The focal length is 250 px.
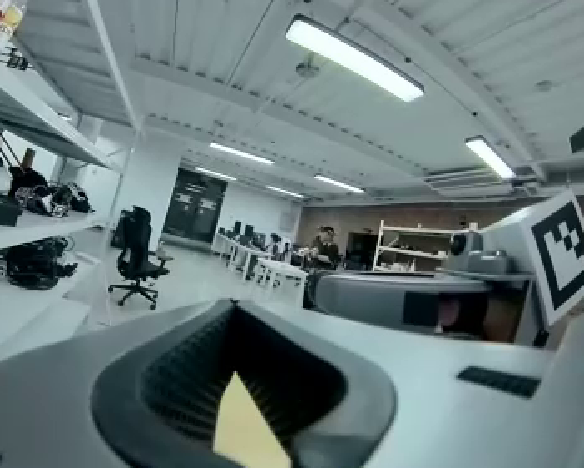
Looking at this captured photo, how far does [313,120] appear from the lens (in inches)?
132.12

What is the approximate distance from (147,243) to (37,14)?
2572 mm

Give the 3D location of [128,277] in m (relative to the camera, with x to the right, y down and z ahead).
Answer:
(-1.861, 0.584, 2.567)

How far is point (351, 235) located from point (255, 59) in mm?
4247

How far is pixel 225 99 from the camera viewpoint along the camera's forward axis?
2.74 m

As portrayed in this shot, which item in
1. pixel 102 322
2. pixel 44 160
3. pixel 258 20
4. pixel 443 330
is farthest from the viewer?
pixel 44 160

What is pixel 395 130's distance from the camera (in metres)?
3.25

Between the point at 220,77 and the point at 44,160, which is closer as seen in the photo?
the point at 220,77

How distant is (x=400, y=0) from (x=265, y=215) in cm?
442.2

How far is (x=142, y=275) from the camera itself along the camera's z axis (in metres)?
2.63

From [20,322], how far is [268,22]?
2539mm

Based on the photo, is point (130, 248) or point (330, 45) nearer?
point (330, 45)

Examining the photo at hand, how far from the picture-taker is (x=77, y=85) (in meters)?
1.04

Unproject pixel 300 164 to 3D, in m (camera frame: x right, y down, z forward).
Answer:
(0.194, -1.373, 4.900)

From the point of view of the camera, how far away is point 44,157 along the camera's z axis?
10.225 ft

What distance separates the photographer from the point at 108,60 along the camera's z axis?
2.521ft

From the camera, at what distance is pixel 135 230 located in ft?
8.39

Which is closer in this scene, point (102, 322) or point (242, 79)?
point (102, 322)

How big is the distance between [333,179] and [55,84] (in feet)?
15.31

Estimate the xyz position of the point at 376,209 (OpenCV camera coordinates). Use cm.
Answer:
(187.7, -50.8, 559.3)

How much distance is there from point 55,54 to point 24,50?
0.689ft

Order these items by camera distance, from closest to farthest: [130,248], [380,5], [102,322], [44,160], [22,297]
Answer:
[22,297]
[380,5]
[102,322]
[130,248]
[44,160]

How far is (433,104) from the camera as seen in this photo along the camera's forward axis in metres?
2.42
